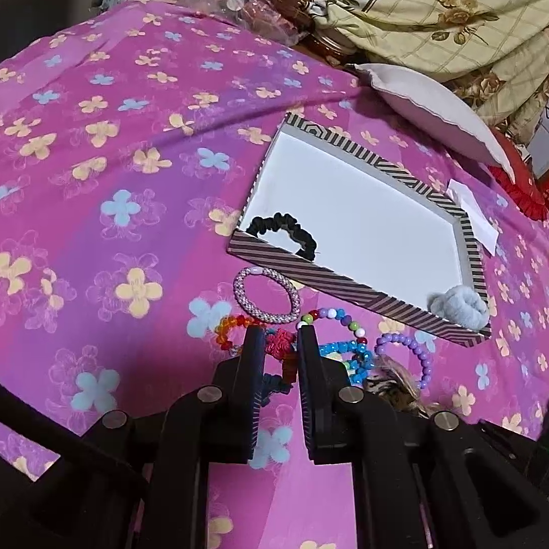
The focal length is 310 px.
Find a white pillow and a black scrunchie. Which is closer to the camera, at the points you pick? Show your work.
White pillow: pixel (426, 104), depth: about 51.5 cm
Black scrunchie: pixel (280, 222), depth: about 31.3 cm
Comparison: 31.3 < 51.5
Answer: black scrunchie
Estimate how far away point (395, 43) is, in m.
0.77
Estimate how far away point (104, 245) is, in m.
0.24
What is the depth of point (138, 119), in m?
0.32
